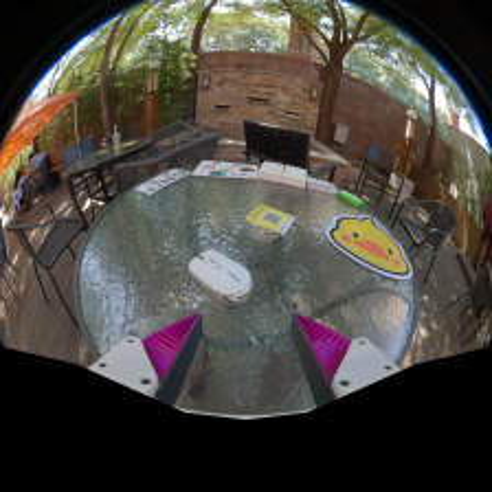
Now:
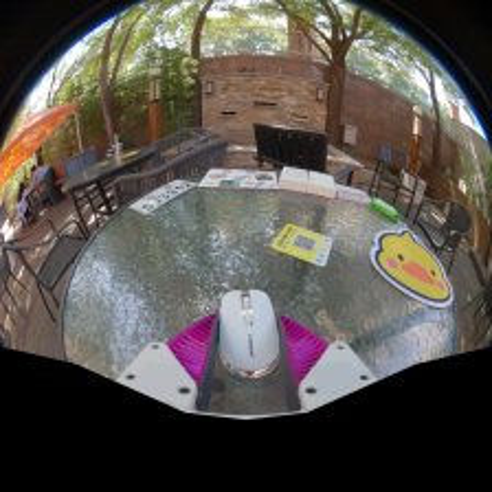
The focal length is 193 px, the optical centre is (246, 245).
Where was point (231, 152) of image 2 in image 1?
[222, 145]
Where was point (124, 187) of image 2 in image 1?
[122, 175]
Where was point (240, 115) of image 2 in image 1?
[233, 109]
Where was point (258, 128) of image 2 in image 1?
[247, 125]
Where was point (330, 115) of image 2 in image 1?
[322, 113]
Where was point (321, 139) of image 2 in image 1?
[304, 137]
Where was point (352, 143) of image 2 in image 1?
[342, 142]
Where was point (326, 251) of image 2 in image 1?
[287, 224]
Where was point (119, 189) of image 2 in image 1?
[118, 177]
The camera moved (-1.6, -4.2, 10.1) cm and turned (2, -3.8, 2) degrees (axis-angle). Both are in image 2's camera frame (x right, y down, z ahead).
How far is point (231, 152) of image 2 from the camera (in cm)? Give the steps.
In image 1: (222, 145)
Lens distortion: too large to triangulate
Depth ≈ 215.3 cm
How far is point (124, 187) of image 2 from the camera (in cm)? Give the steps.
In image 1: (122, 175)
Lens distortion: too large to triangulate
Depth ≈ 73.3 cm
